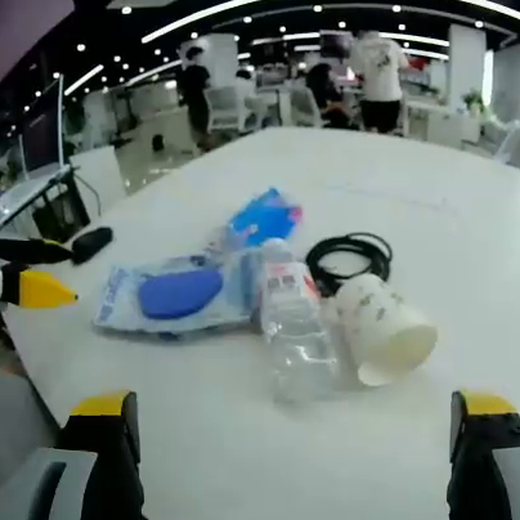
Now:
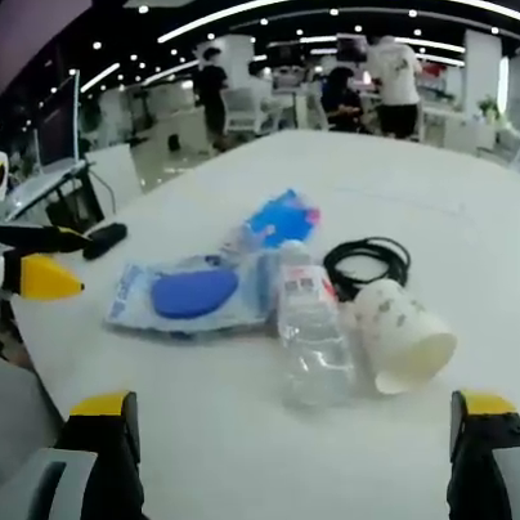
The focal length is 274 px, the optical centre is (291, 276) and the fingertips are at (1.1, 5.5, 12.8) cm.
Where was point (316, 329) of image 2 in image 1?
[298, 324]
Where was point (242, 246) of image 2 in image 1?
[226, 245]
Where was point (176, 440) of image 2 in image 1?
[169, 439]
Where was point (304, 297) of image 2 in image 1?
[286, 294]
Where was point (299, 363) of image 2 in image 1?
[283, 358]
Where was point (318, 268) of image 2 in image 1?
[300, 265]
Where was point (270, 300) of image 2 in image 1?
[254, 298]
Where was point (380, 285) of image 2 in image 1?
[361, 280]
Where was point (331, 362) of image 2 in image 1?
[314, 356]
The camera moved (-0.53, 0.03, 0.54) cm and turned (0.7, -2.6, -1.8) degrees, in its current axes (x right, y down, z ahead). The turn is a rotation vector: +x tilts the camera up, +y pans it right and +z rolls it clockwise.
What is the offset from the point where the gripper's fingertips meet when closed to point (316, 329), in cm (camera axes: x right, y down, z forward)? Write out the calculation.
Same point in image 1: (298, 324)
Lens distortion: small
With the camera's turn undone = (298, 324) rotated by (-0.7, 2.6, 1.8) degrees = (309, 328)
Parallax in x = 309 - 316 = -7 px, too small to triangulate
Depth ≈ 20.2 cm
Right of the camera = (x - centre x) * depth / focal length = (316 - 291) * 20.2 / 274 = 1.8 cm
Down from the camera = (y - centre y) * depth / focal length = (329 - 276) * 20.2 / 274 = 3.9 cm
From the fingertips = (right, down, depth) - fingertips = (1.8, 3.9, 20.2) - (1.1, 5.5, 12.8) = (0.7, -1.6, 7.4) cm
Between the fingers? no
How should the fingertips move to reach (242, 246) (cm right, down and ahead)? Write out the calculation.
Same point in image 1: (226, 245)
Lens distortion: small
With the camera's turn undone = (226, 245) rotated by (-0.7, 2.6, 1.8) degrees = (240, 247)
Parallax in x = 240 - 242 = -2 px, too small to triangulate
Depth ≈ 36.0 cm
Right of the camera = (x - centre x) * depth / focal length = (242 - 291) * 36.0 / 274 = -6.4 cm
Down from the camera = (y - centre y) * depth / focal length = (246 - 276) * 36.0 / 274 = -3.9 cm
From the fingertips = (right, down, depth) - fingertips = (-6.4, -3.9, 36.0) - (1.1, 5.5, 12.8) = (-7.5, -9.4, 23.2) cm
Between the fingers? no
